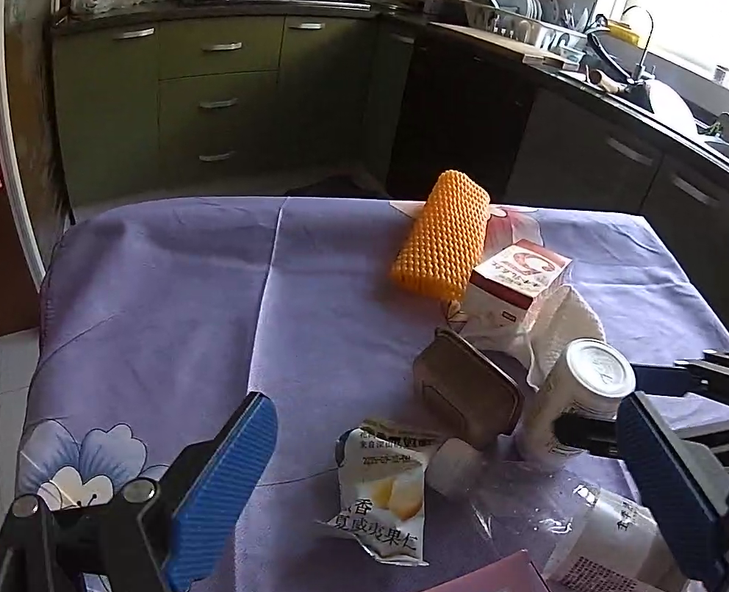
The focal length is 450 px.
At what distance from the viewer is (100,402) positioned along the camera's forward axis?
0.844 feet

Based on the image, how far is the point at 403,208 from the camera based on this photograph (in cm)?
44.2

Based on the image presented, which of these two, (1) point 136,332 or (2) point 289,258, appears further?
(2) point 289,258

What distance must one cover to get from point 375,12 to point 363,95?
36.6cm

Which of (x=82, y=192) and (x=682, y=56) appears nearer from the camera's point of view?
(x=682, y=56)

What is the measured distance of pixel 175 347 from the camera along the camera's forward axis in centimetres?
30.2

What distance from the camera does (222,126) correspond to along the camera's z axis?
160.2 cm

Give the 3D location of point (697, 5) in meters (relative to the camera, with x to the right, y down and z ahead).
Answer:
(1.088, -1.007, 0.985)

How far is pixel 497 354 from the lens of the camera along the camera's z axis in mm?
337

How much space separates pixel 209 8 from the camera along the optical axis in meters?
1.281

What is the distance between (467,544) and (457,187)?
315 millimetres

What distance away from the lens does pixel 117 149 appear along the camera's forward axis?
1.455 meters

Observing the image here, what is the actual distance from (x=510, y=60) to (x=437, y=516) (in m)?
1.173

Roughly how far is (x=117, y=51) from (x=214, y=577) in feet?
5.307

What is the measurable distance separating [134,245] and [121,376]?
12.4 centimetres

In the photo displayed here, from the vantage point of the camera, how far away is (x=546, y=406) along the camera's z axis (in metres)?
0.232

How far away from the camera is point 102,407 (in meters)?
0.255

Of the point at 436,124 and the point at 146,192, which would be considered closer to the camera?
the point at 436,124

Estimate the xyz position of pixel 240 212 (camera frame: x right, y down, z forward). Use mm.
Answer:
(-114, -74, 398)

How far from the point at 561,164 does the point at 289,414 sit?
1.005 m

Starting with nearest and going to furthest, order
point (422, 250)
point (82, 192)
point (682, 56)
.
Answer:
point (422, 250) < point (682, 56) < point (82, 192)

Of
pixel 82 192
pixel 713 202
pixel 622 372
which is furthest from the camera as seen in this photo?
pixel 82 192

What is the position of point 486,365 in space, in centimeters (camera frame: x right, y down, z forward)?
(6.6, 3.8, 23.8)
